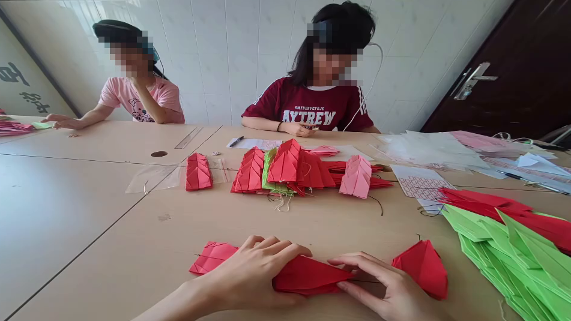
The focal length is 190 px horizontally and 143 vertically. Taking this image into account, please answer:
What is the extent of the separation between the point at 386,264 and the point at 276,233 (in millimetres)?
161

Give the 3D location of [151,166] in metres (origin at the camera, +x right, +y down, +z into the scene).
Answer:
(-0.387, 0.022, 0.491)

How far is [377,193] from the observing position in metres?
0.490

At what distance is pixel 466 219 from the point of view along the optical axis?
37.3 cm

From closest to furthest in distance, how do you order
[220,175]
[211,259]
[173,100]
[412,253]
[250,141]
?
[211,259]
[412,253]
[220,175]
[250,141]
[173,100]

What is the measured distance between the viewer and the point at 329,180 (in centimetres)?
46.7

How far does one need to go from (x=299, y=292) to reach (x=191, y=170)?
0.405 meters

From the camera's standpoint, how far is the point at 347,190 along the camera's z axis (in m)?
0.450

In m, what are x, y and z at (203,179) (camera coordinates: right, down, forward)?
(-0.202, 0.062, 0.433)

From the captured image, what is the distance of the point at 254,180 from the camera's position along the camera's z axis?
1.395 ft

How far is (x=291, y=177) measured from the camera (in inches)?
15.72

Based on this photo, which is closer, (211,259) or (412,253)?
(211,259)

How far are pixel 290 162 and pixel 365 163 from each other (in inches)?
9.56

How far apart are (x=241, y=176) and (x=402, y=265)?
34.5cm

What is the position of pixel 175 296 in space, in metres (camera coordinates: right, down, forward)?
(-0.112, 0.186, 0.162)

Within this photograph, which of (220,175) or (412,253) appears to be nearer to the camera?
(412,253)

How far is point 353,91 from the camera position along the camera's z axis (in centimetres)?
94.6

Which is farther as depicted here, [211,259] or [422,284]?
[422,284]

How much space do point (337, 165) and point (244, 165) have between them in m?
0.265

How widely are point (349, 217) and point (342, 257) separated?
15.8 cm

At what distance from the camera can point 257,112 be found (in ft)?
3.020

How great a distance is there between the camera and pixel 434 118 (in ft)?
7.174

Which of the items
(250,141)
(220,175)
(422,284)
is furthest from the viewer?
(250,141)
